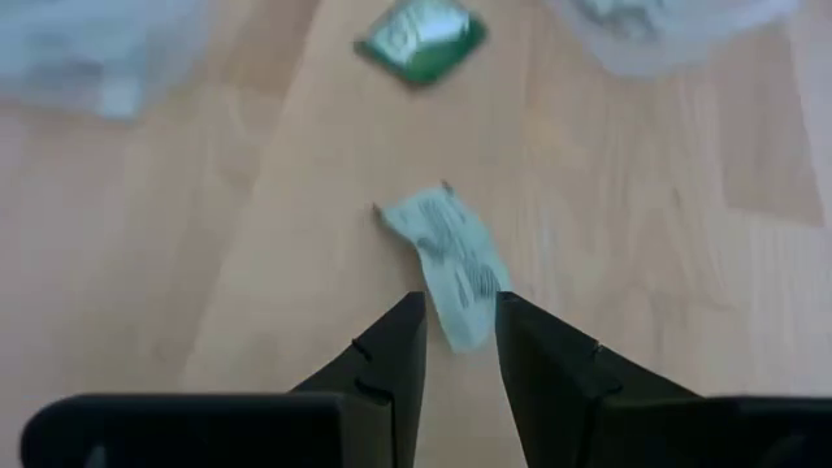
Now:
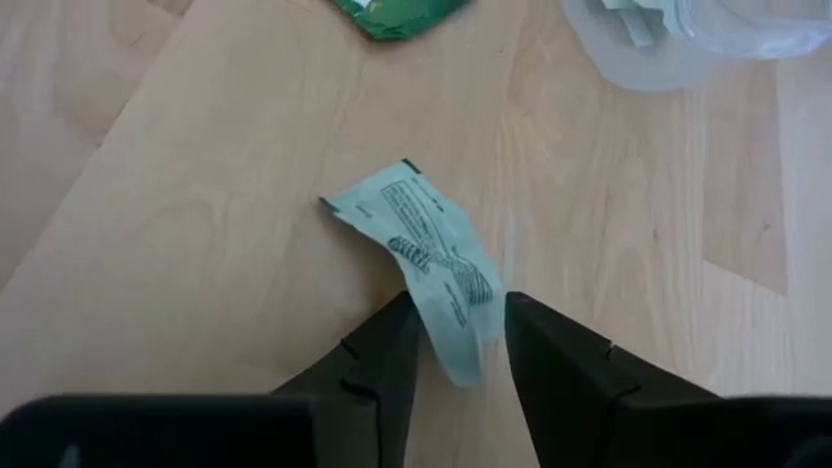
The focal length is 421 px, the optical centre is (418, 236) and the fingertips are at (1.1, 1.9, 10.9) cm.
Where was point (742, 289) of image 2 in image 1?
[772, 228]
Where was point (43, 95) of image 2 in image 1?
[214, 168]
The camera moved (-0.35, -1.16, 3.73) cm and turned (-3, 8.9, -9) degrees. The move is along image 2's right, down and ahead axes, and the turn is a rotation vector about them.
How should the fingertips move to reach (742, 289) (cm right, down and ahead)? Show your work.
Match in image 1: (772, 228)
Lens distortion: small
With the camera's turn undone = (772, 228) rotated by (3, -8.9, 9) degrees = (671, 253)
Disparity in x = 671 - 742 = -71 px
Pixels from centre = 671 - 418 = 253 px
Depth = (focal length * move right - pixels from centre * move ahead) / disparity = (421 * (-0.35) - 253 * 3.73) / (-71) = (-147.35 - 943.69) / (-71) = -1091.04 / (-71) = 15.4 cm
Right of the camera: about 12.0 cm
Down from the camera: about 1.9 cm
Offset = (right, down, depth) - fingertips = (12.0, 1.9, 15.4) - (1.1, 1.9, 10.9) = (10.9, 0.0, 4.5) cm
Between the fingers? no
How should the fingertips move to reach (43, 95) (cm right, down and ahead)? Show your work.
Match in image 1: (214, 168)
Lens distortion: small
With the camera's turn undone = (214, 168) rotated by (3, -8.9, 9) degrees = (140, 98)
Disparity in x = 140 - 43 = 97 px
Pixels from centre = 140 - 418 = -278 px
Depth = (focal length * move right - pixels from centre * move ahead) / disparity = (421 * (-0.35) - (-278) * 3.73) / 97 = (-147.35 - (-1036.94)) / 97 = 889.59 / 97 = 9.2 cm
Right of the camera = (x - centre x) * depth / focal length = (43 - 418) * 9.2 / 421 = -8.2 cm
Down from the camera = (y - centre y) * depth / focal length = (95 - 236) * 9.2 / 421 = -3.1 cm
Offset = (right, down, depth) - fingertips = (-8.2, -3.1, 9.2) - (1.1, 1.9, 10.9) = (-9.3, -5.0, -1.7) cm
Between the fingers? no
